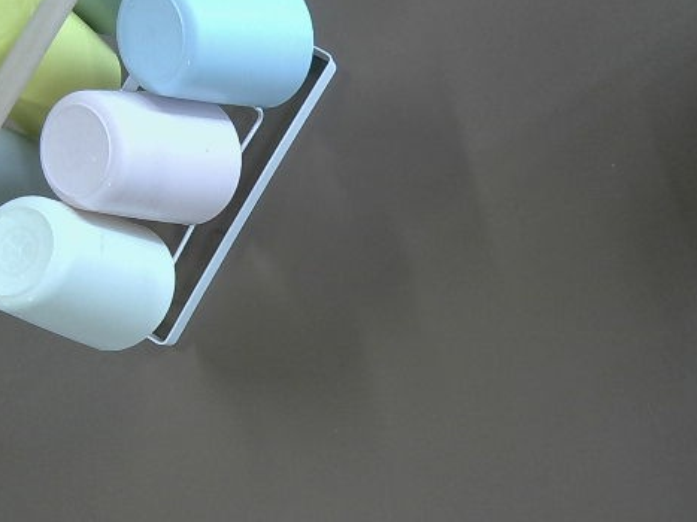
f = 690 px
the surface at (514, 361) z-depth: 43.2 centimeters
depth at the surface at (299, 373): 46.2 centimeters
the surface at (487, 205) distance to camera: 45.2 centimeters
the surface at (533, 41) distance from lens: 46.2 centimeters
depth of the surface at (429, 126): 46.9 centimeters
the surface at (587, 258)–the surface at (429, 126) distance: 13.5 centimeters
